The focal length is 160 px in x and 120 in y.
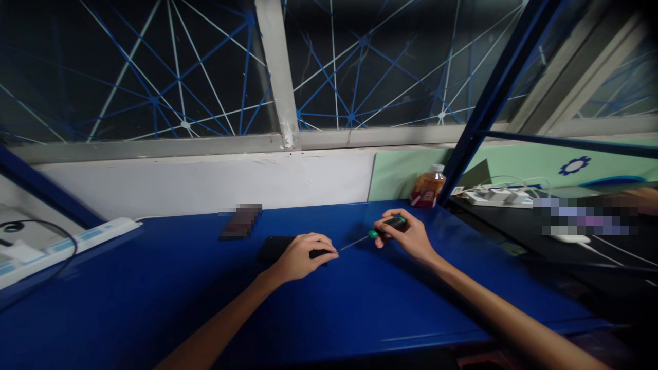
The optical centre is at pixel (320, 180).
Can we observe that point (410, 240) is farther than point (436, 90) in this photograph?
No

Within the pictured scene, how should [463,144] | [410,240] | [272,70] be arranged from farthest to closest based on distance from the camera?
[463,144], [272,70], [410,240]

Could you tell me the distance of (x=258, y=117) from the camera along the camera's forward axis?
44.9cm

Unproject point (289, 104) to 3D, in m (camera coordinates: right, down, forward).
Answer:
(-0.082, -0.265, 0.417)

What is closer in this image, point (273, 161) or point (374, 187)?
point (273, 161)

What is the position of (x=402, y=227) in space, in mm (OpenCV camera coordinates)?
(155, 116, 301)

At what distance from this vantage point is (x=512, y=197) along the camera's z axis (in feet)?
1.574

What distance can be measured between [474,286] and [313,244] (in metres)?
0.251

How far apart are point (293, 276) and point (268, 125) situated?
47.8 centimetres

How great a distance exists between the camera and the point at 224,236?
16.00 inches

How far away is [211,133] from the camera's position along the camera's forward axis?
0.462 metres

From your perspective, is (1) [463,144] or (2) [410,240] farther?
(1) [463,144]

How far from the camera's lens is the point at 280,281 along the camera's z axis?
25.3 centimetres

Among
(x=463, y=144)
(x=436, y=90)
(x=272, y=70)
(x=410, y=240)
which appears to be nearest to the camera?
(x=410, y=240)

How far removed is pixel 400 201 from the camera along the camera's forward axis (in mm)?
569

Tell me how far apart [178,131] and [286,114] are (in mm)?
325

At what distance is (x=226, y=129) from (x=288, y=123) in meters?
0.183

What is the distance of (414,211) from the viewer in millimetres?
510

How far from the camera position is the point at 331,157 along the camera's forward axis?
454mm

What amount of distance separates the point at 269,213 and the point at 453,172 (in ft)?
2.024

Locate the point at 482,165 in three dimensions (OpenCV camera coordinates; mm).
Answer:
(891, -114, 866)

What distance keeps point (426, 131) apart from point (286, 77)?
1.613 ft

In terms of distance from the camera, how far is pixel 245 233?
0.413 m
